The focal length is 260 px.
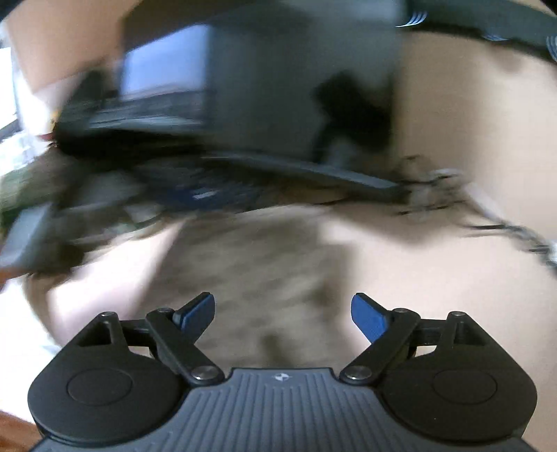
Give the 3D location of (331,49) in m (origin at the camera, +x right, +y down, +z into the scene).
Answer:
(0.055, -0.213, 0.229)

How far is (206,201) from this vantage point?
42.8 centimetres

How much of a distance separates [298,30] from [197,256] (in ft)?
1.102

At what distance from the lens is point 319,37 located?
0.754ft

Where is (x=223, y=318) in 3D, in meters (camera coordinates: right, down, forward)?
(-0.065, 0.088, 0.268)

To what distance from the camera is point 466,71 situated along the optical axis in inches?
10.69

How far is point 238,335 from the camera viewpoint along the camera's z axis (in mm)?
248

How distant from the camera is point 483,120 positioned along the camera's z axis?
29.6cm

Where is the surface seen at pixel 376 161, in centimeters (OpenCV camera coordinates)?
(10.2, -8.4, 26.0)

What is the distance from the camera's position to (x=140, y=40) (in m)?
0.458

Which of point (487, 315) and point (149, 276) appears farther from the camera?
point (149, 276)

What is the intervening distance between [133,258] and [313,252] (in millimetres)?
287

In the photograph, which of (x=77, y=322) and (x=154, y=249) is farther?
(x=154, y=249)

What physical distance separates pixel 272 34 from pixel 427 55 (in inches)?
10.35

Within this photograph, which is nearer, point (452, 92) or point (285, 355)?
point (285, 355)

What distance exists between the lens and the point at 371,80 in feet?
0.726

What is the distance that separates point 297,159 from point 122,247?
340 mm

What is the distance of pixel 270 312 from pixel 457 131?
1.357 feet

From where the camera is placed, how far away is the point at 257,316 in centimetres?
26.7

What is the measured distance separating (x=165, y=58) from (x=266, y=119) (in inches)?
13.12

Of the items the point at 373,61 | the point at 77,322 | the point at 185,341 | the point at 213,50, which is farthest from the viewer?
the point at 213,50

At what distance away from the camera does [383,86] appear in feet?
0.711

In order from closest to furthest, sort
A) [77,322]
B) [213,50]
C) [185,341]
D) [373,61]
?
[185,341], [373,61], [77,322], [213,50]
